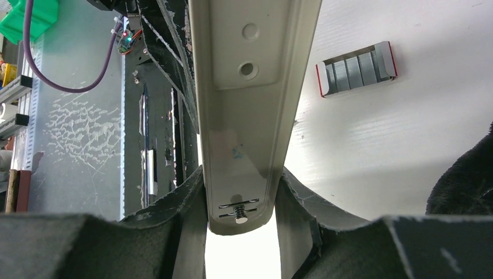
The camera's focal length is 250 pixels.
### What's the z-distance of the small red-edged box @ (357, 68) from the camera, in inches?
The small red-edged box @ (357, 68) sits about 10.2 inches away.

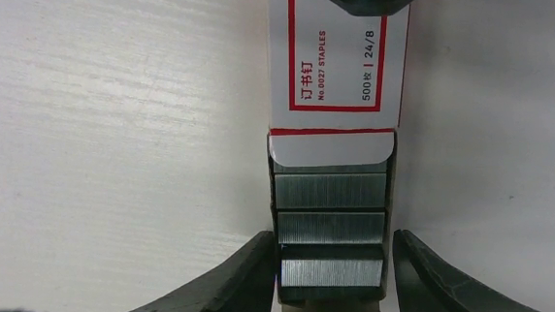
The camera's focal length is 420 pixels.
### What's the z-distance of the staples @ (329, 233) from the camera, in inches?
The staples @ (329, 233) sits about 5.3 inches away.

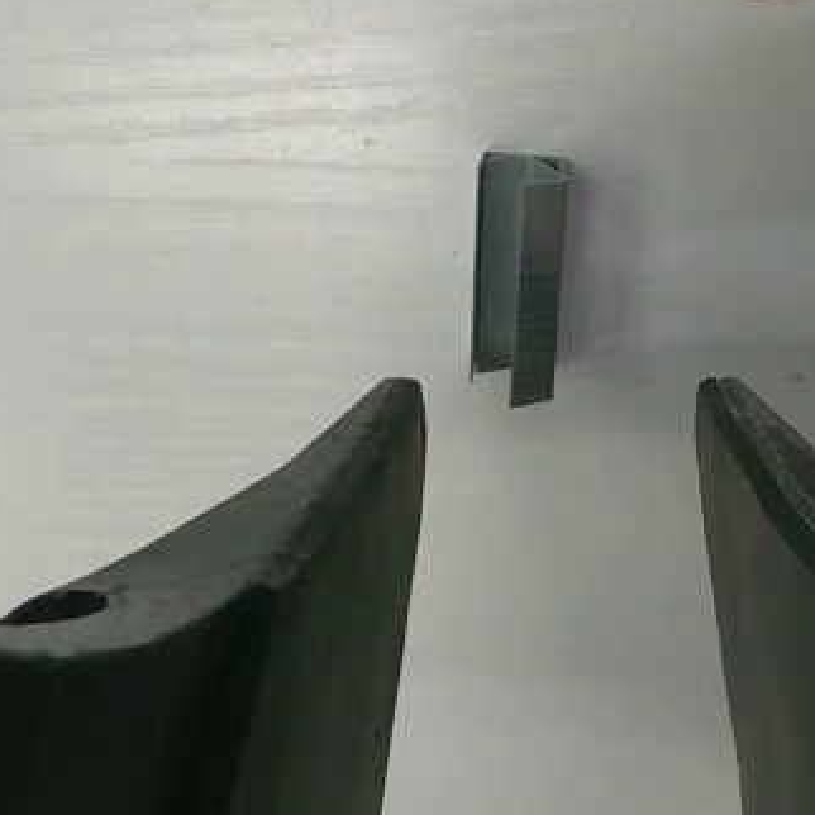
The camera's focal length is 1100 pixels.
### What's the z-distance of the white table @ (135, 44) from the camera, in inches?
The white table @ (135, 44) sits about 6.5 inches away.

